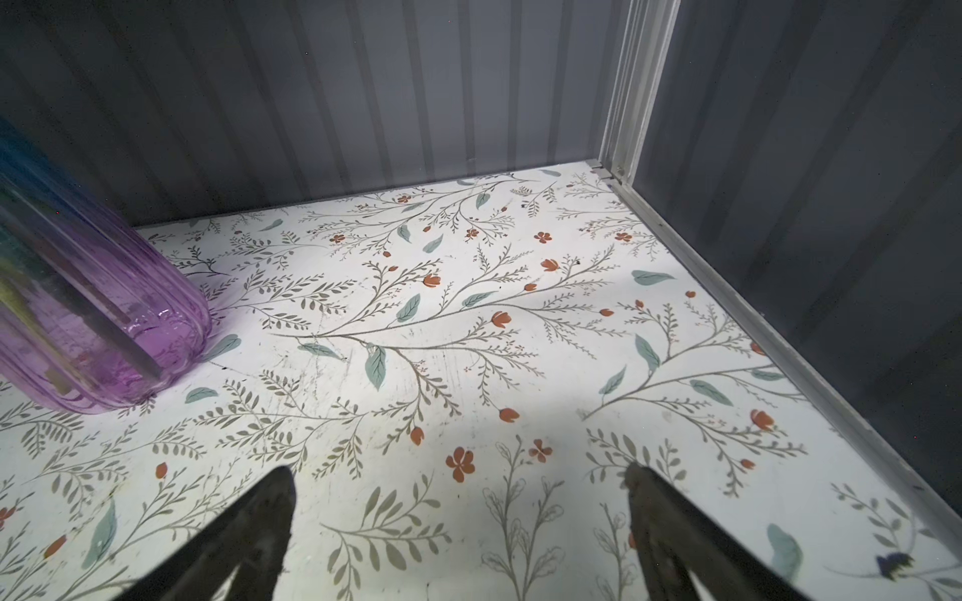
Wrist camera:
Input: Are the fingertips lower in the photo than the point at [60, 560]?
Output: no
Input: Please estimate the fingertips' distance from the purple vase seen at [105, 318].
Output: 24.3 centimetres
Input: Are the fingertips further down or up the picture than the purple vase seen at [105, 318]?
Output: down
